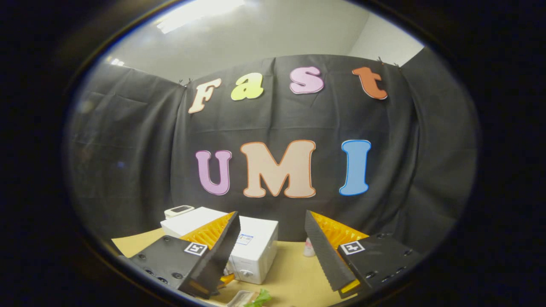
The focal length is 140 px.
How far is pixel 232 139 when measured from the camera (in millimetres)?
702

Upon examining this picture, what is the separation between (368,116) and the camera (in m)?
0.55

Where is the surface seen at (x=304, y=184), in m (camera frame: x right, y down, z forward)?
(0.139, 0.147, 0.610)

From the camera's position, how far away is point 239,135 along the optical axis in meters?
0.69

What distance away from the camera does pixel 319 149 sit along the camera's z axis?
60.3 cm

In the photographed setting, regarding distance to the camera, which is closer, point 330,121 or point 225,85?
point 330,121

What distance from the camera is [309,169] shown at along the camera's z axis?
1.994 feet

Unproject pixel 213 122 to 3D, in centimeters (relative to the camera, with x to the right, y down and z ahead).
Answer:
(-37.2, -23.7, 75.3)

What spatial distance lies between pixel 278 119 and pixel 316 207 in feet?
1.72

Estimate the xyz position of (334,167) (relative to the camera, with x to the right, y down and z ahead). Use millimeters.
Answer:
(278, 57, 587)

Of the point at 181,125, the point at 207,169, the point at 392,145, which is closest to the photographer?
the point at 392,145

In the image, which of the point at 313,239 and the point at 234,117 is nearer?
the point at 313,239

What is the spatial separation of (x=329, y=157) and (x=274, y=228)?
42.0cm

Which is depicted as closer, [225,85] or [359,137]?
[359,137]

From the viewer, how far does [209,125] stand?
2.491 ft

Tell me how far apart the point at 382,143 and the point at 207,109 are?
3.472ft

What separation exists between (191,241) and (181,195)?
38.58 inches

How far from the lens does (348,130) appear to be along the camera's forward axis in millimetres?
576

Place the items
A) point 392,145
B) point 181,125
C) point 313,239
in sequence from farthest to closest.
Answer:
point 181,125
point 392,145
point 313,239

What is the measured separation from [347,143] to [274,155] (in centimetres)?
35.1

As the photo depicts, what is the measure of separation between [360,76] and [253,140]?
2.539ft

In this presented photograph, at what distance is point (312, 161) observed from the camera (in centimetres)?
60.8

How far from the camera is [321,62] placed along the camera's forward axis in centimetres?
63.0
